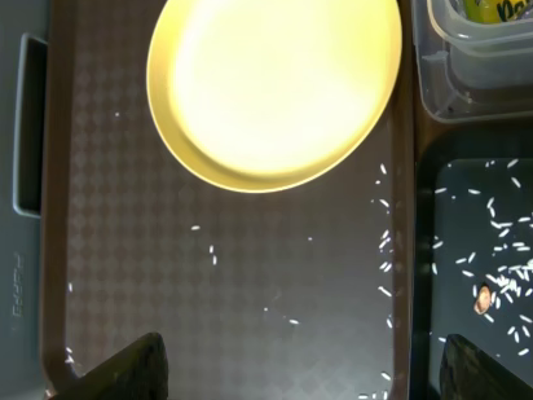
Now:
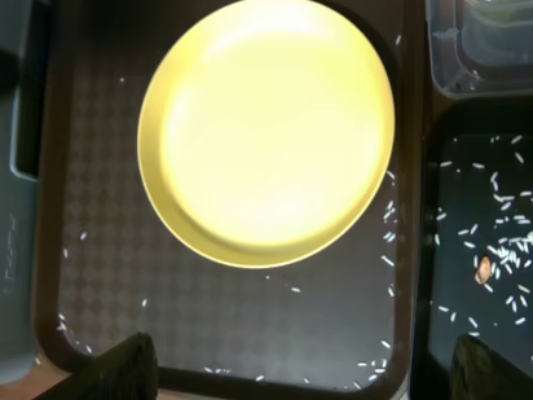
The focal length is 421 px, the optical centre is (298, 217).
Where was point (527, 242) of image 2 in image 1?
[527, 270]
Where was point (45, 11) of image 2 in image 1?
[41, 49]
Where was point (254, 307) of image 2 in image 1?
[253, 339]
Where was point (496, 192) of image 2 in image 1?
[493, 218]
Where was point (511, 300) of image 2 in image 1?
[513, 331]
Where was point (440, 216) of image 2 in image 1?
[436, 245]
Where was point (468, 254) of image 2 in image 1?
[467, 283]
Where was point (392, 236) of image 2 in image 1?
[388, 266]
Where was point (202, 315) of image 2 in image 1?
[203, 347]
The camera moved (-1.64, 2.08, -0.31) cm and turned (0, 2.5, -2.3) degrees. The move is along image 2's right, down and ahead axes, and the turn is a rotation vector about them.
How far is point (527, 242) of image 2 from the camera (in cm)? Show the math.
Match in image 1: (527, 270)
Lens distortion: small
With the camera's turn undone = (527, 270) rotated by (0, -2.5, 2.3) degrees = (502, 277)
Shift in y = 277 - 242 = 35 px
Pixels from centre = 277 - 217 = 60 px
Depth = (focal length * move down - pixels from centre * move ahead) / shift = (421 * 2.08 - 60 * (-0.31)) / 35 = (875.68 - (-18.6)) / 35 = 894.28 / 35 = 25.6 cm
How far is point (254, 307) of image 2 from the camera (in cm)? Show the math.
Match in image 1: (253, 339)
Lens distortion: small
With the camera's turn undone = (253, 339) rotated by (0, -2.5, 2.3) degrees = (229, 337)
Shift in y = 337 - 307 = 30 px
Pixels from centre = 337 - 217 = 120 px
Depth = (focal length * move down - pixels from centre * move ahead) / shift = (421 * 2.08 - 120 * (-0.31)) / 30 = (875.68 - (-37.2)) / 30 = 912.88 / 30 = 30.4 cm
